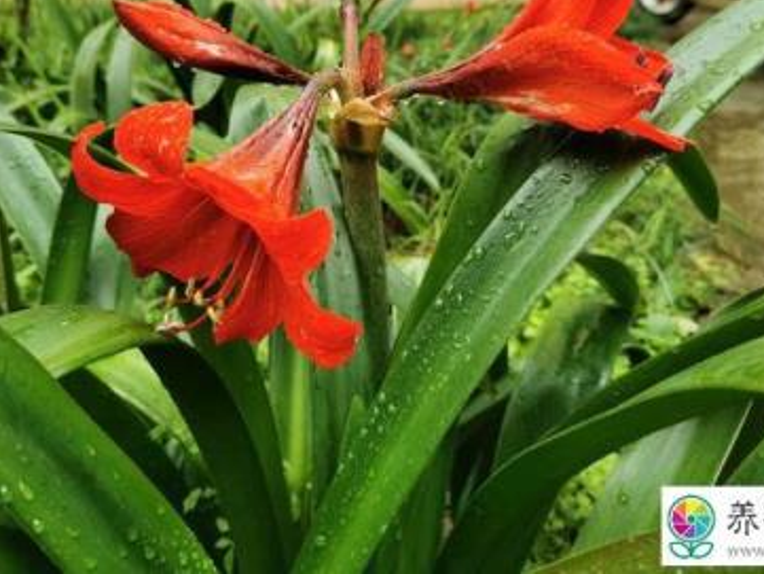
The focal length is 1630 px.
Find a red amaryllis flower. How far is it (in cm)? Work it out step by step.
Position in the image: (223, 223)
Endpoints: (96, 123), (354, 344)
Apparent size = √((354 − 96)² + (344 − 123)²) = 340 px
True size ≈ 16.0 cm
Depth = focal length × true size ÷ apparent size = 1630 × 16.0 ÷ 340 = 76.7 cm
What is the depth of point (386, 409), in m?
0.79
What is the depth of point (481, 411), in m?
0.97
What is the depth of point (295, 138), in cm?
77.6
